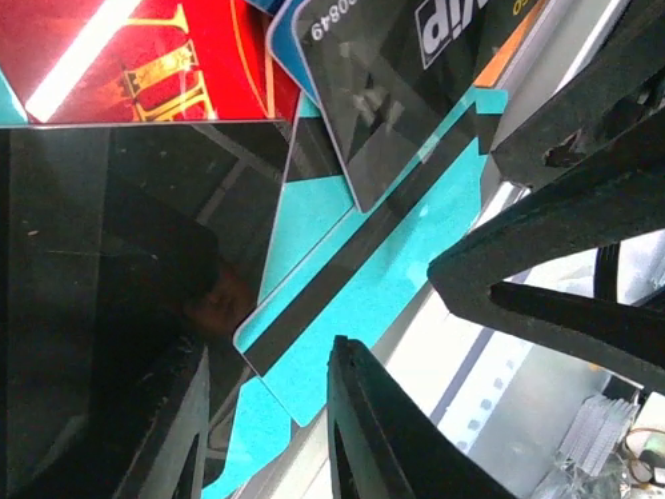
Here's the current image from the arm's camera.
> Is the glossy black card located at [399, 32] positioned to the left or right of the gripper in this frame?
right
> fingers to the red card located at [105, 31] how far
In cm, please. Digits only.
6.4
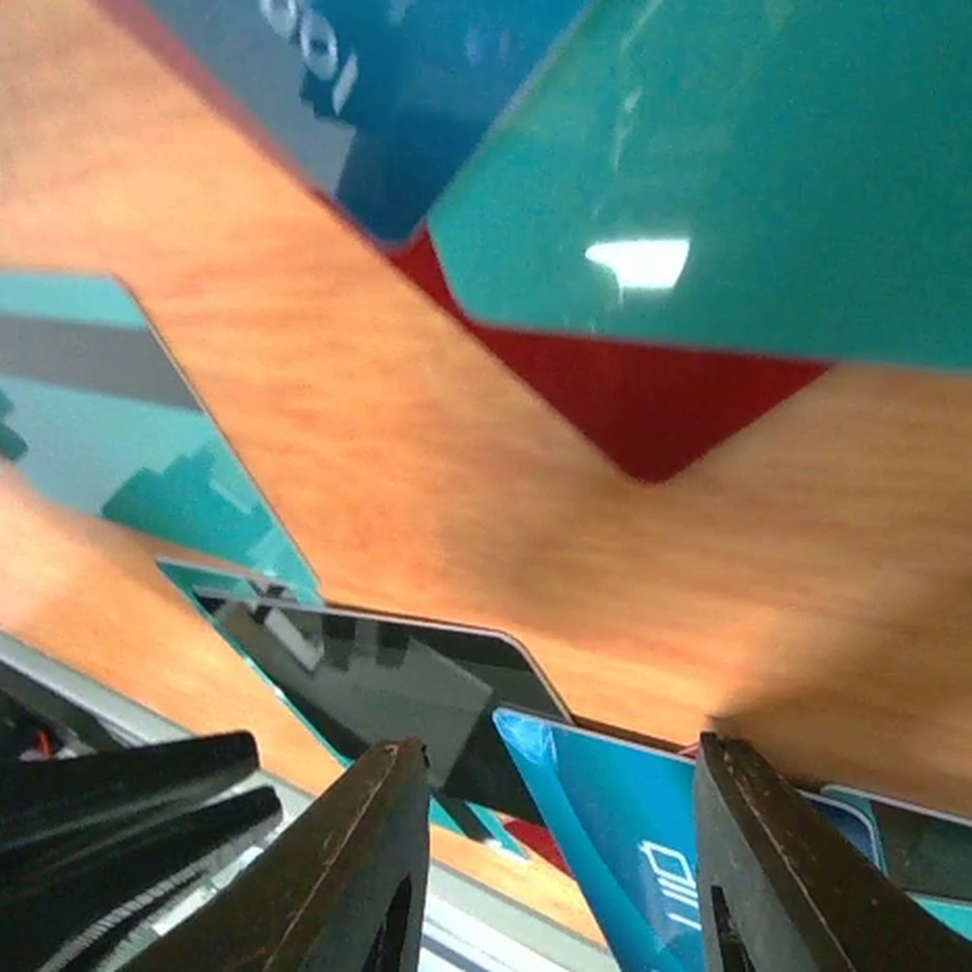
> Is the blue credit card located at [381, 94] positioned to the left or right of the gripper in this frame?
left
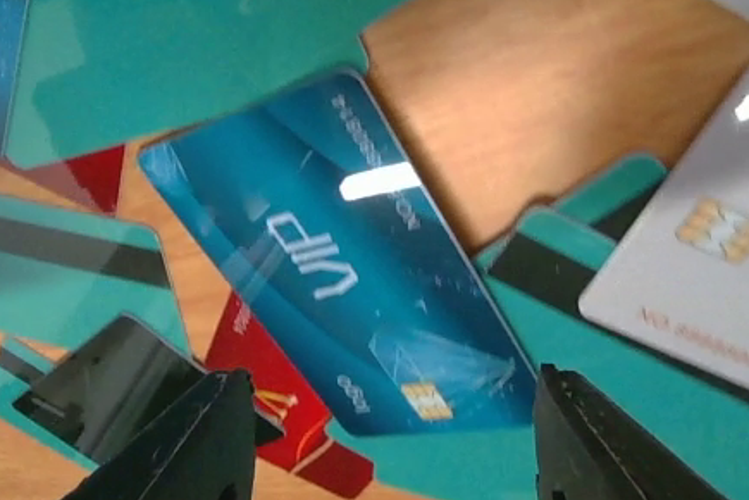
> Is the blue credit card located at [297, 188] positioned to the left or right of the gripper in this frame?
left
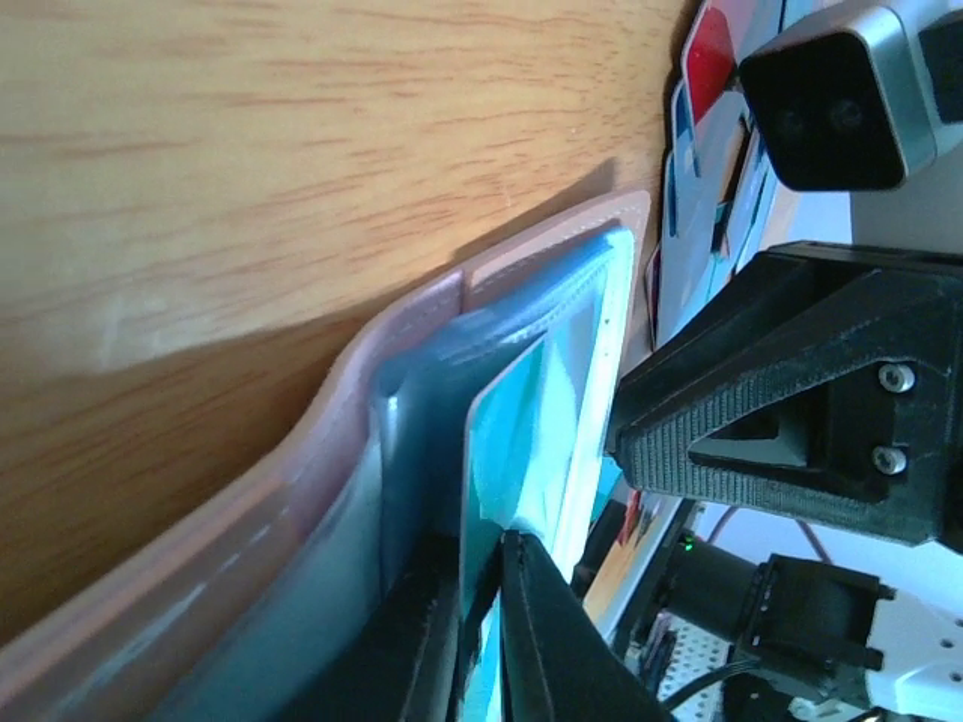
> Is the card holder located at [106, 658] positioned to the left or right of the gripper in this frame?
left
